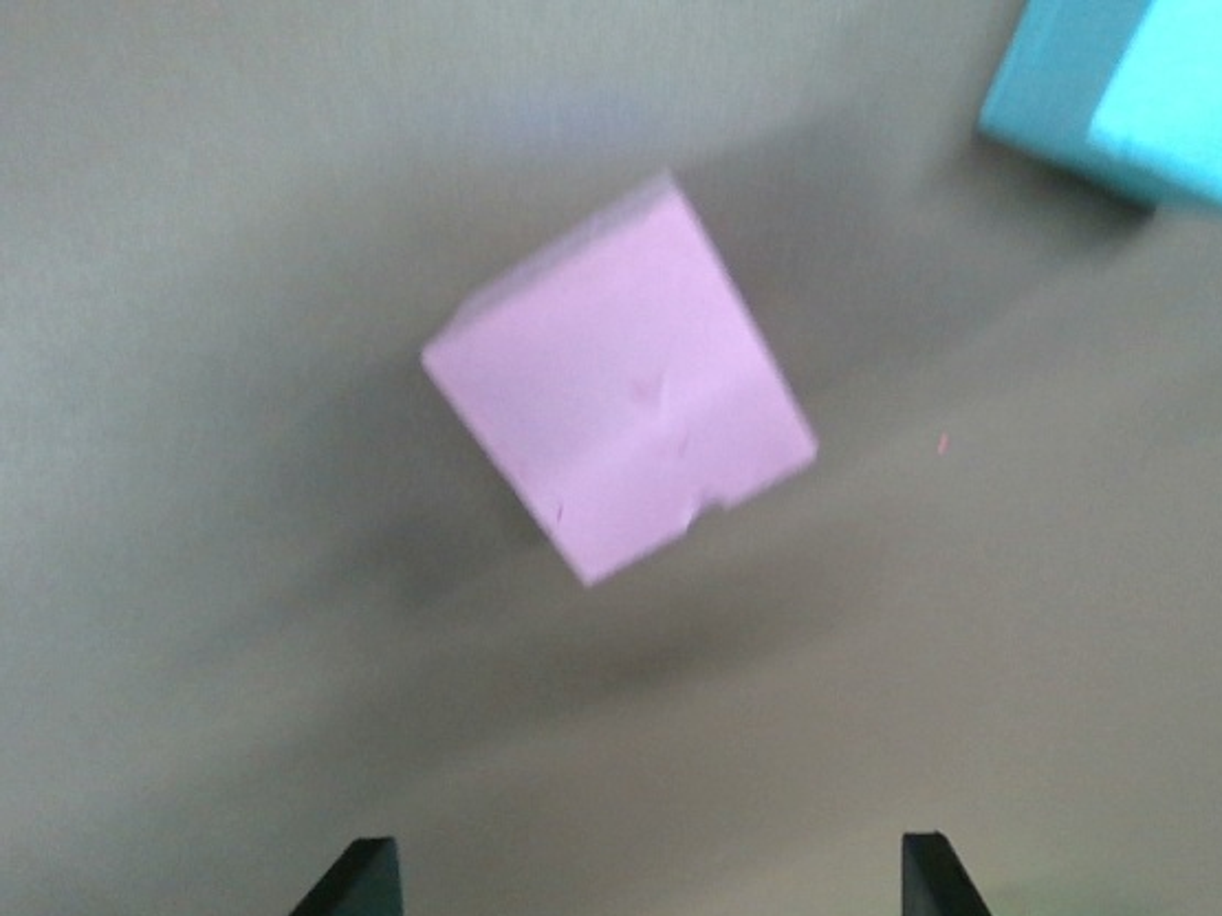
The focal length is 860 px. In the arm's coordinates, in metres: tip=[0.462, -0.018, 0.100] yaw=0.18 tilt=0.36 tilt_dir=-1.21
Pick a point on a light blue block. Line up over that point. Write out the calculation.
Light blue block: at (1198, 100)
Where the gripper would land: (644, 572)
Error right in the picture ≈ 0.106 m
Error up in the picture ≈ 0.126 m
Picture right, in the arm's axes = (cos(yaw), sin(yaw)) = (cos(0.18), sin(0.18)) = (0.984, 0.179)
Picture up, in the arm's axes = (-sin(yaw), cos(yaw)) = (-0.179, 0.984)
Move = error right × picture right + error up × picture up = 0.106 × (0.984, 0.179) + 0.126 × (-0.179, 0.984) = (0.082, 0.143) m
New position = tip + move = (0.462, -0.018) + (0.082, 0.143) = (0.544, 0.125) m
Distance to move = √(0.082² + 0.143²) = 0.165 m
Lined up to begin with (within 0.02 m)? 0.165 ≥ 0.02, so no
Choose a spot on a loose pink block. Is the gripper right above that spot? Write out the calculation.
Loose pink block: at (619, 379)
Where the gripper would land: (644, 572)
Error right in the picture ≈ -0.002 m
Error up in the picture ≈ 0.077 m
Picture right, in the arm's axes = (cos(yaw), sin(yaw)) = (cos(0.18), sin(0.18)) = (0.984, 0.179)
Picture up, in the arm's axes = (-sin(yaw), cos(yaw)) = (-0.179, 0.984)
Move = error right × picture right + error up × picture up = -0.002 × (0.984, 0.179) + 0.077 × (-0.179, 0.984) = (-0.016, 0.075) m
New position = tip + move = (0.462, -0.018) + (-0.016, 0.075) = (0.446, 0.057) m
Distance to move = √((-0.016)² + 0.075²) = 0.077 m
Lined up (within 0.02 m)? 0.077 ≥ 0.02, so no
